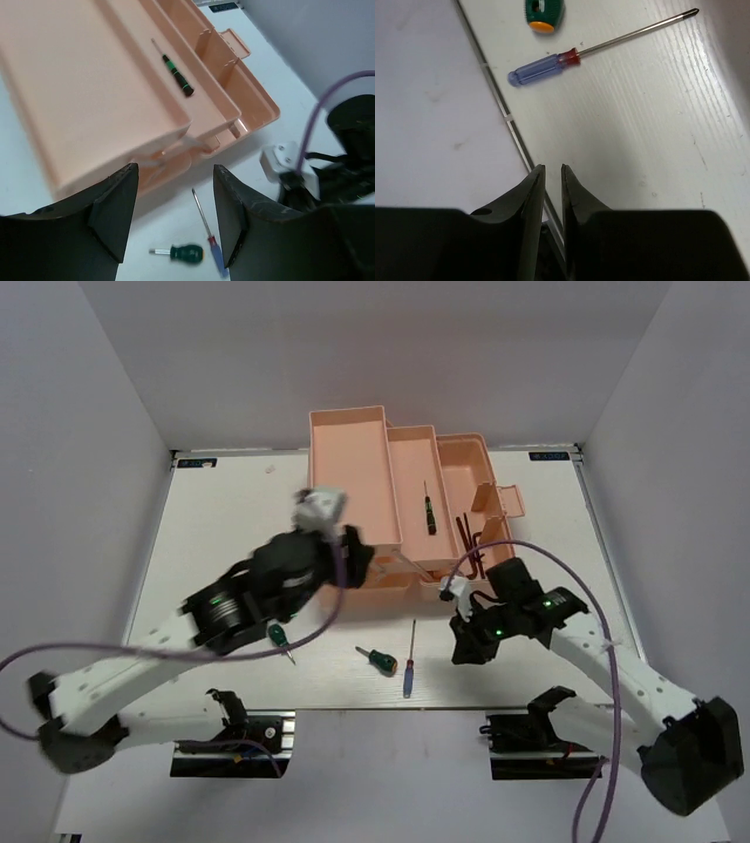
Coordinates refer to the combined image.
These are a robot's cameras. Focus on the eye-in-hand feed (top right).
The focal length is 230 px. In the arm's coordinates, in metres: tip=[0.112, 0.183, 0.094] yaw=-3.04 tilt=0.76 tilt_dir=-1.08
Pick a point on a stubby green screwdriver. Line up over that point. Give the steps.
Stubby green screwdriver: at (545, 13)
Going straight down, the gripper lands at: (586, 144)
Error right in the image ≈ -0.031 m
Error up in the image ≈ 0.115 m
Image right, in the arm's axes = (cos(yaw), sin(yaw)) = (cos(-3.04), sin(-3.04)) = (-0.995, -0.101)
Image up, in the arm's axes = (-sin(yaw), cos(yaw)) = (0.101, -0.995)
Move = error right × image right + error up × image up = -0.031 × (-0.995, -0.101) + 0.115 × (0.101, -0.995) = (0.042, -0.111) m
Target = tip + move = (0.112, 0.183) + (0.042, -0.111) = (0.154, 0.072) m
Length of the move = √(0.042² + (-0.111)²) = 0.119 m
Lined up already (within 0.02 m)? 0.119 ≥ 0.02, so no
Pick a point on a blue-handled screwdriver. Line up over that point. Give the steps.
Blue-handled screwdriver: at (550, 65)
Going straight down, the gripper lands at: (586, 144)
Error right in the image ≈ -0.033 m
Error up in the image ≈ 0.075 m
Image right, in the arm's axes = (cos(yaw), sin(yaw)) = (cos(-3.04), sin(-3.04)) = (-0.995, -0.101)
Image up, in the arm's axes = (-sin(yaw), cos(yaw)) = (0.101, -0.995)
Move = error right × image right + error up × image up = -0.033 × (-0.995, -0.101) + 0.075 × (0.101, -0.995) = (0.040, -0.071) m
Target = tip + move = (0.112, 0.183) + (0.040, -0.071) = (0.152, 0.112) m
Length of the move = √(0.040² + (-0.071)²) = 0.081 m
Lined up already (within 0.02 m)? 0.081 ≥ 0.02, so no
